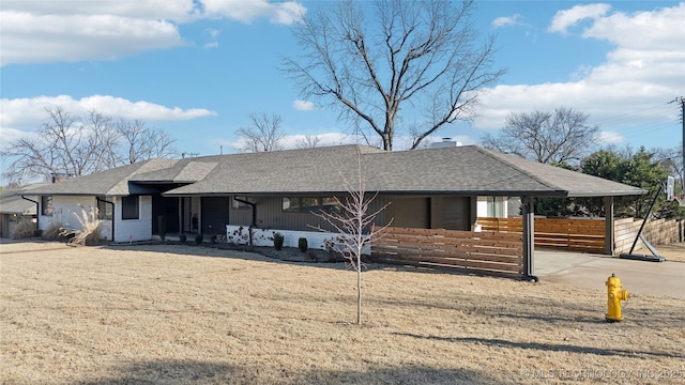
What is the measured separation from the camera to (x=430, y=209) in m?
16.9

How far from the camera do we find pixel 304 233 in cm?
1706

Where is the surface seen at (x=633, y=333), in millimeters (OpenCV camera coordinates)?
(4077, 1975, 6777)

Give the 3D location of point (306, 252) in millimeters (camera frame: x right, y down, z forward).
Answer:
(-1204, 2031, 16219)

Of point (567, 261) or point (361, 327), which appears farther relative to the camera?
point (567, 261)

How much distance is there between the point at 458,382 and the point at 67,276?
10.5 m

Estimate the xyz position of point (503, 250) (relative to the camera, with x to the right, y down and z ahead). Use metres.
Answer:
(3.90, 1.41, 11.69)

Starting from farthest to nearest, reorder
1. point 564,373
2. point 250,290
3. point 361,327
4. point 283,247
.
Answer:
1. point 283,247
2. point 250,290
3. point 361,327
4. point 564,373

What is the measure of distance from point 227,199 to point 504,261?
42.1 feet

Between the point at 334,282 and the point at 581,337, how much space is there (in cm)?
551

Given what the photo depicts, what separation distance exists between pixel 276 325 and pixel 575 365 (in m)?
4.03

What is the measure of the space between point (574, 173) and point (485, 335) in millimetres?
12258

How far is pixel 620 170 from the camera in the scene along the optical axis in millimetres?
20938

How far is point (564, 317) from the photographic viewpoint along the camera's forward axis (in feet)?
25.4

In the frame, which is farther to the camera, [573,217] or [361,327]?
[573,217]

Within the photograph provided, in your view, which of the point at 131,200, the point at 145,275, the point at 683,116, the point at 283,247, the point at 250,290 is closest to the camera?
the point at 250,290

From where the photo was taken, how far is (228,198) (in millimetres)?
20469

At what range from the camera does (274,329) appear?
7.00 m

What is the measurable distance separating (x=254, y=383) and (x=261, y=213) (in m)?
13.8

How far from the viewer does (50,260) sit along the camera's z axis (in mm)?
15000

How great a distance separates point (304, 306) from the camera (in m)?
8.50

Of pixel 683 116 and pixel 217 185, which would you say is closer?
pixel 217 185

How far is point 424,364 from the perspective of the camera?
5.59 m
